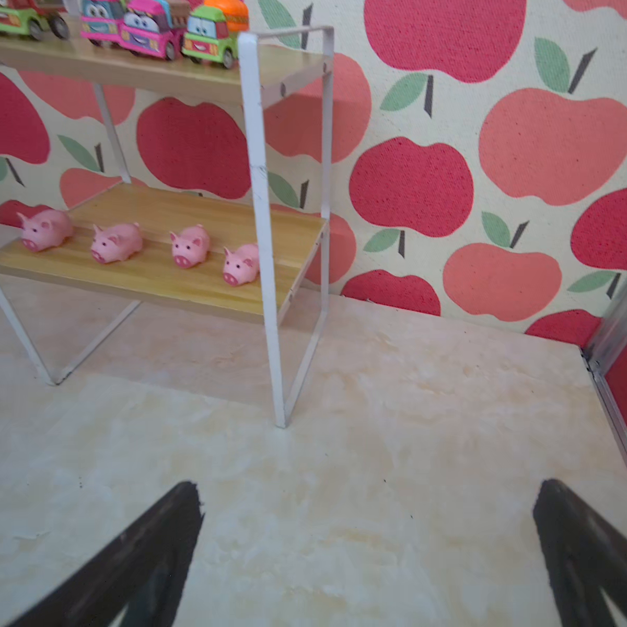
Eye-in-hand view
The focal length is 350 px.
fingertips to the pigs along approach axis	26 cm
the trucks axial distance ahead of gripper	22 cm
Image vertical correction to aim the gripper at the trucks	Up
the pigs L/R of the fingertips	Left
